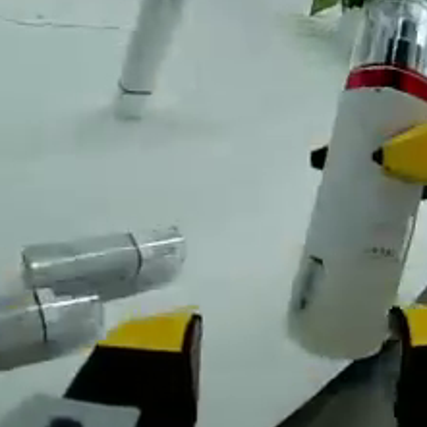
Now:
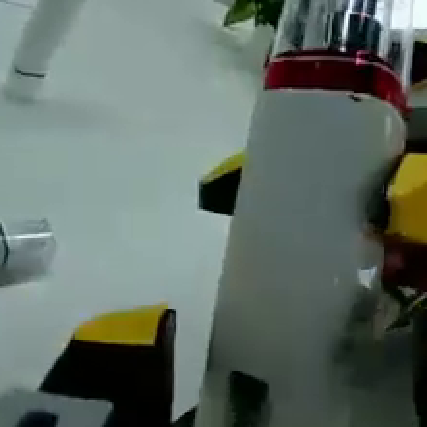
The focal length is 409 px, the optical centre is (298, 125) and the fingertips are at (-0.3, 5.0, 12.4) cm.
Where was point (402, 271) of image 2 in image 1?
out of view
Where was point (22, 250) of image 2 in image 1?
[154, 257]
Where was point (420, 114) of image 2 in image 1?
out of view
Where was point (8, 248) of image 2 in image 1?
[142, 257]
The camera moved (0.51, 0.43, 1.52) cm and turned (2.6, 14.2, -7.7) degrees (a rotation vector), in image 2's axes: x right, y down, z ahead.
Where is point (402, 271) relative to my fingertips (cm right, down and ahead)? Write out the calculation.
Match in image 1: out of view, so can't triangulate
Estimated depth ≈ 22.4 cm
Right of the camera ≈ 6.1 cm
Down from the camera ≈ 8.6 cm
Offset = (right, down, depth) − fingertips = (6.1, 8.6, 22.4) − (-0.3, 5.0, 12.4) = (6.4, 3.6, 10.0) cm
Between the fingers? no
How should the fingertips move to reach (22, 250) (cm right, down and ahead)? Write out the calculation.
Match in image 1: (154, 257)
Lens distortion: too large to triangulate
Estimated depth ≈ 21.6 cm
Right of the camera ≈ -18.3 cm
Down from the camera ≈ 8.3 cm
Offset = (right, down, depth) − fingertips = (-18.3, 8.3, 21.6) − (-0.3, 5.0, 12.4) = (-18.0, 3.3, 9.2) cm
Between the fingers? no
